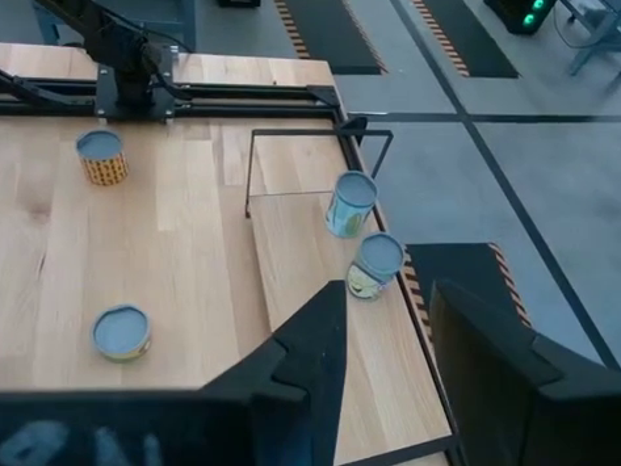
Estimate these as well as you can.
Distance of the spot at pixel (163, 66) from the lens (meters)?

0.821m.

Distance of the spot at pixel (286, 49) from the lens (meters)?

2.502m.

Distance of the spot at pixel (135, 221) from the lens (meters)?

0.666m.

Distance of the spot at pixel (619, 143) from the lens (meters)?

2.613m.

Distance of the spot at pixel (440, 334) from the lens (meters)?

0.094m.

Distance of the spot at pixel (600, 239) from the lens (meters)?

2.074m.

